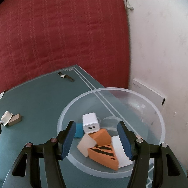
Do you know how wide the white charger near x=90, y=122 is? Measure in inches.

1.2 inches

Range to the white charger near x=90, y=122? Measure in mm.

167 millimeters

